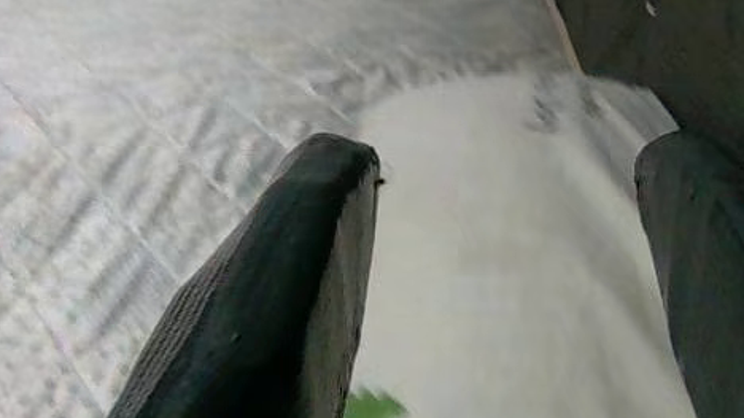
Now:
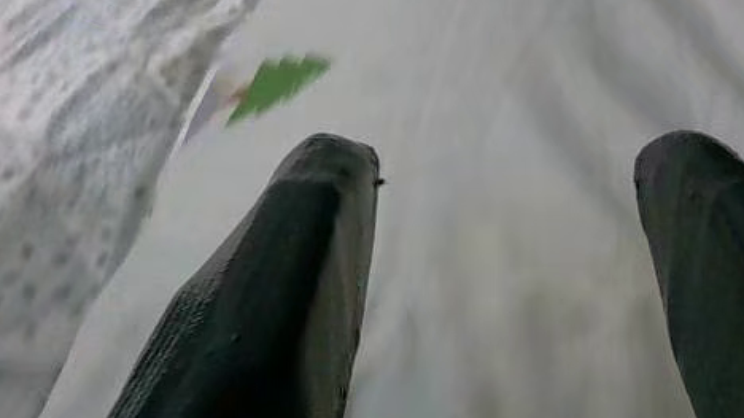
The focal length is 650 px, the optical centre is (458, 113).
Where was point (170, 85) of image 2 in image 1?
hidden
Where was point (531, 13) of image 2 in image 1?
[559, 362]
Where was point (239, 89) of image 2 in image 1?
out of view
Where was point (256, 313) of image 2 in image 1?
on the gripper
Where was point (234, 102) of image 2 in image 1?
out of view
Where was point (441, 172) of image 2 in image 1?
out of view
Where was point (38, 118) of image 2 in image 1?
hidden
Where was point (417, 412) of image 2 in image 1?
out of view
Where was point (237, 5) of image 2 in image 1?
hidden
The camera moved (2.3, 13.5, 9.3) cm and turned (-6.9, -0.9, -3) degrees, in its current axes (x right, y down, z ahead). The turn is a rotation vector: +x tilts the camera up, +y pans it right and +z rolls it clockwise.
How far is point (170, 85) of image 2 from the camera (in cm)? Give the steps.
Same point in image 1: hidden, so can't triangulate
Depth ~ 46.0 cm
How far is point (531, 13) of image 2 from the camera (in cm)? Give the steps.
Same point in image 1: (559, 362)
Lens distortion: small
With the camera's turn undone = (559, 362) rotated by (6.9, 0.9, 3) degrees = (555, 281)
Disparity in y = 281 - 13 = 268 px
Pixels from centre = 281 - 113 = 168 px
Depth = (focal length * move down - pixels from centre * move ahead) / disparity = (650 * 13.5 - 168 * 9.3) / 268 = (8775 - 1562.4) / 268 = 7212.6 / 268 = 26.9 cm
